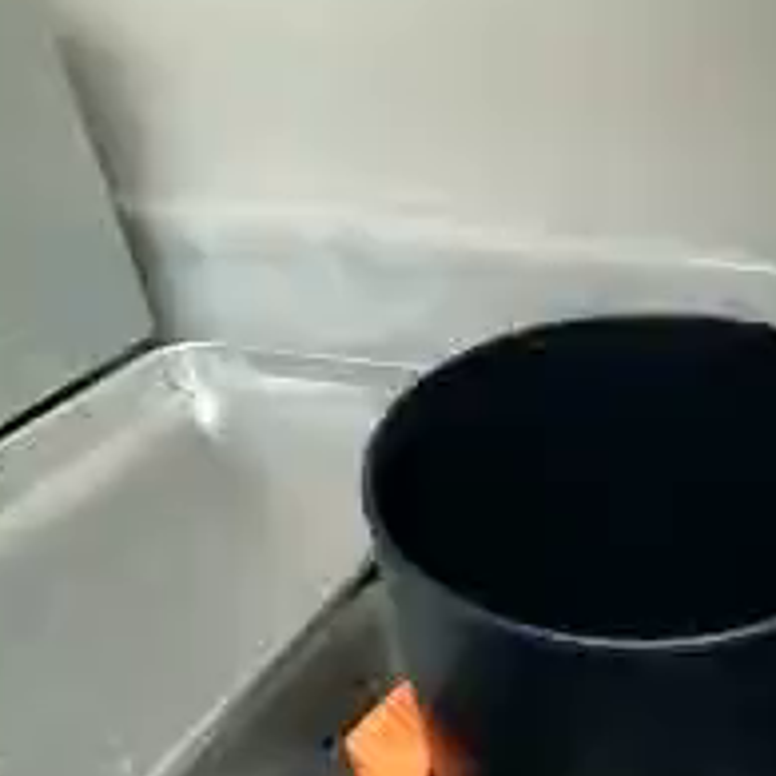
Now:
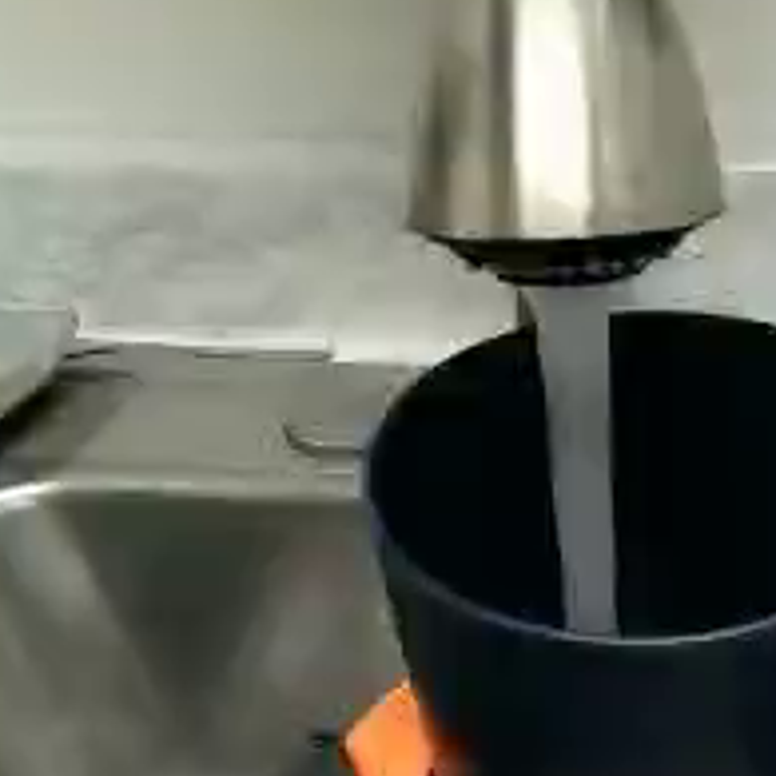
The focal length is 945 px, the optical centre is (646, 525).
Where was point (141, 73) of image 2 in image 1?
[596, 178]
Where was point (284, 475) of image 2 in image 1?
hidden
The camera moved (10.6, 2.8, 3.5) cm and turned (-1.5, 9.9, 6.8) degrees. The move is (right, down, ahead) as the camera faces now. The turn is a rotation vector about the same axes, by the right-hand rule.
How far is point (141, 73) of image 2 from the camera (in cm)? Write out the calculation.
Same point in image 1: (596, 178)
Lens distortion: small
Without the rotation = (596, 178) rotated by (1.5, -9.9, -6.8) degrees = (384, 158)
Parallax in x = 384 − 141 = 243 px
Pixels from centre = 384 − 646 = -262 px
Depth = (focal length × move right − pixels from centre × move ahead) ÷ parallax = (945 × 10.6 − (-262) × 3.5) ÷ 243 = (10017 − (-917)) ÷ 243 = 10934 ÷ 243 = 45.0 cm
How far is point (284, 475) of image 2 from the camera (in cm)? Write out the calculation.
Same point in image 1: hidden, so can't triangulate
Estimated depth ≈ 38.8 cm
